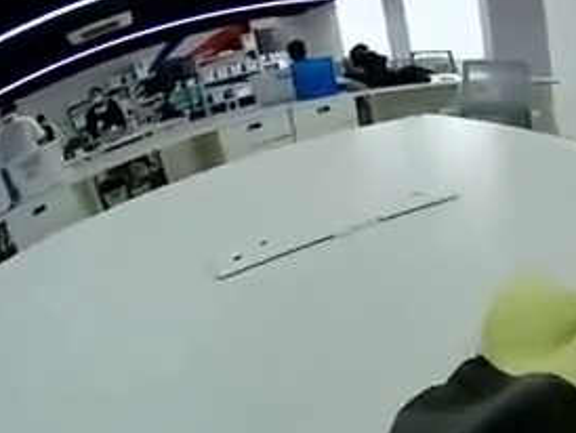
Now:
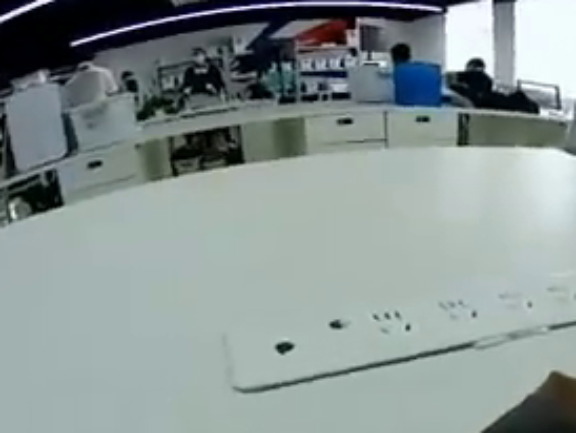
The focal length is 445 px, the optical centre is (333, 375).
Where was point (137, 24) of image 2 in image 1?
[42, 69]
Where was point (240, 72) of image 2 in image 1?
[147, 96]
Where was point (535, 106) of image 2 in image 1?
[428, 74]
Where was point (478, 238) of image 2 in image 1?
[347, 190]
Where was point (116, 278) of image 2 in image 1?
[127, 259]
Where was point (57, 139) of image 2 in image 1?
[0, 194]
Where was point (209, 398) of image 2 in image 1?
[208, 285]
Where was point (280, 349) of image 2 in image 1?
[238, 260]
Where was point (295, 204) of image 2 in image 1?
[228, 197]
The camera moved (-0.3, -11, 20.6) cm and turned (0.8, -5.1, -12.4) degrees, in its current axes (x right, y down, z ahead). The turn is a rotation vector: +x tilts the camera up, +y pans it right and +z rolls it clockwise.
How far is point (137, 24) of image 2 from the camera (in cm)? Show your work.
Match in image 1: (42, 69)
Lens distortion: too large to triangulate
Depth by eye ≈ 432.4 cm
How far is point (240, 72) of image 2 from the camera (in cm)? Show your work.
Match in image 1: (147, 96)
Lens distortion: too large to triangulate
Depth by eye ≈ 467.9 cm
